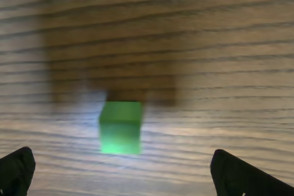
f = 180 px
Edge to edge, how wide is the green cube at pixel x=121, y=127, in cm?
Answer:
2.5 centimetres
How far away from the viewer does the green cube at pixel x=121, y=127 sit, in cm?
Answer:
11.2 centimetres
